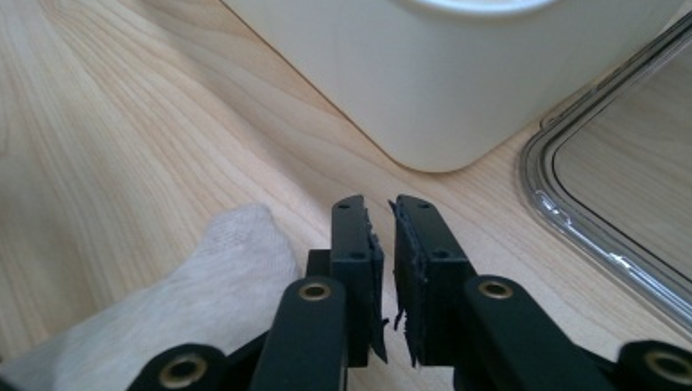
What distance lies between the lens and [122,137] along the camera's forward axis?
17.8 centimetres

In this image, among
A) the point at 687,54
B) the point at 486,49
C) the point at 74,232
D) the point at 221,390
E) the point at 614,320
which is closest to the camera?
the point at 221,390

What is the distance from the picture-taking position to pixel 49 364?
117 millimetres

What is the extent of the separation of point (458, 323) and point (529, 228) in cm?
9.3

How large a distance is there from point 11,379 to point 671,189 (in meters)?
0.240

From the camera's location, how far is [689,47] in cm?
20.5

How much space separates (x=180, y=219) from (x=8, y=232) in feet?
0.218

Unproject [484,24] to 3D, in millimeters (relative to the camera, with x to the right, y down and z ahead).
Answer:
(35, -43, 99)

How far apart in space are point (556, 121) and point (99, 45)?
0.242m

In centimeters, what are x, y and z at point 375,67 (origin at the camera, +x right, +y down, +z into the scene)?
(1.0, -4.4, 13.5)

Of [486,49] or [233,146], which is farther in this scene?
[233,146]

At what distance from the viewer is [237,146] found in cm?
17.4

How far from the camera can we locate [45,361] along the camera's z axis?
0.118 metres

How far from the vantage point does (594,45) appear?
14.9 cm

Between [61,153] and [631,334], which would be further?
[61,153]

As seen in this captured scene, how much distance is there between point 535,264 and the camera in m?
0.140

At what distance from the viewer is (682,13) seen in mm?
225
